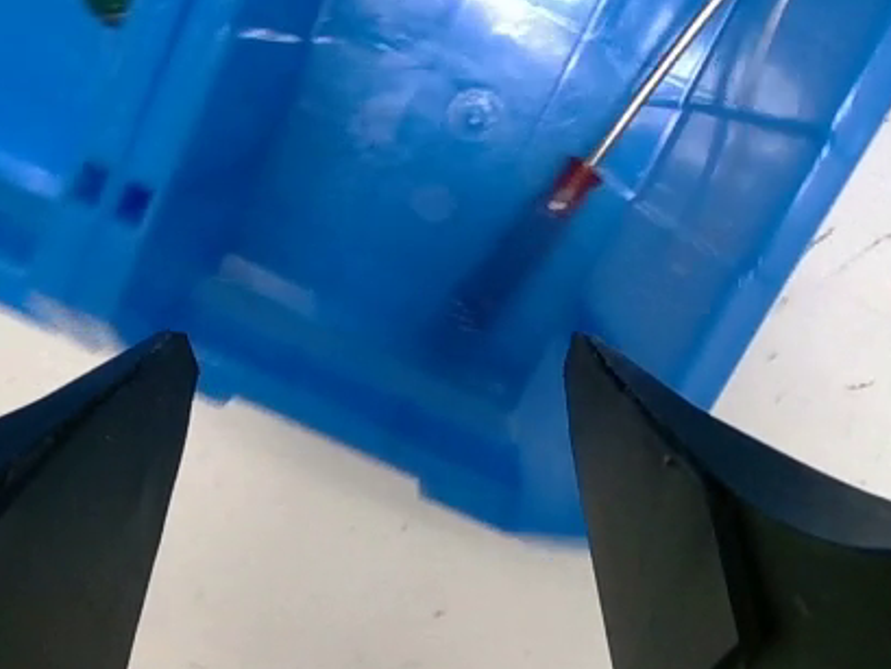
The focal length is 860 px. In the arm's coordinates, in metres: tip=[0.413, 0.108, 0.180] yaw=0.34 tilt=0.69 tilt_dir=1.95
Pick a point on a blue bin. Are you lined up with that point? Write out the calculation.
Blue bin: at (373, 399)
Going straight down, the gripper lands at: (410, 218)
Offset right in the picture ≈ -0.010 m
Offset up in the picture ≈ -0.056 m
Picture right, in the arm's axes = (cos(yaw), sin(yaw)) = (cos(0.34), sin(0.34)) = (0.943, 0.333)
Picture up, in the arm's axes = (-sin(yaw), cos(yaw)) = (-0.333, 0.943)
Move = offset right × picture right + offset up × picture up = -0.010 × (0.943, 0.333) + (-0.056) × (-0.333, 0.943) = (0.009, -0.056) m
Target = tip + move = (0.413, 0.108) + (0.009, -0.056) = (0.422, 0.052) m
Length of the move = √(0.009² + (-0.056)²) = 0.057 m
Lined up (within 0.02 m)? 0.057 ≥ 0.02, so no
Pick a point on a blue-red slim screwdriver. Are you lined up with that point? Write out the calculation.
Blue-red slim screwdriver: at (589, 168)
Going straight down, the gripper lands at: (410, 218)
Offset right in the picture ≈ 0.062 m
Offset up in the picture ≈ 0.018 m
Picture right, in the arm's axes = (cos(yaw), sin(yaw)) = (cos(0.34), sin(0.34)) = (0.943, 0.333)
Picture up, in the arm's axes = (-sin(yaw), cos(yaw)) = (-0.333, 0.943)
Move = offset right × picture right + offset up × picture up = 0.062 × (0.943, 0.333) + 0.018 × (-0.333, 0.943) = (0.052, 0.038) m
Target = tip + move = (0.413, 0.108) + (0.052, 0.038) = (0.465, 0.146) m
Length of the move = √(0.052² + 0.038²) = 0.064 m
Lined up (within 0.02 m)? 0.064 ≥ 0.02, so no
